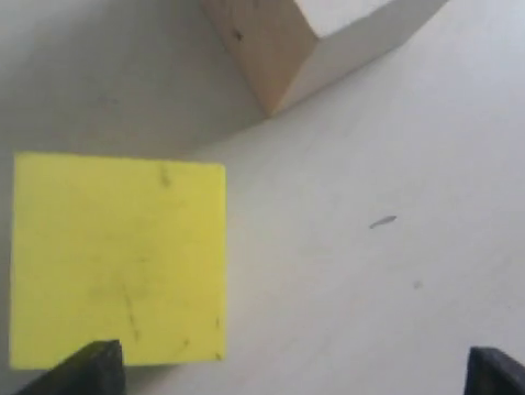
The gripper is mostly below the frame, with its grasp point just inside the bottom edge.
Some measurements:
Query: Hey, is the small cube at (291,46) within 3 inches of your fingertips right now? (yes/no)
Result: no
Query: Am I, at my fingertips, closer than 2 inches to the yellow cube at (118,239)? (yes/no)
Result: no
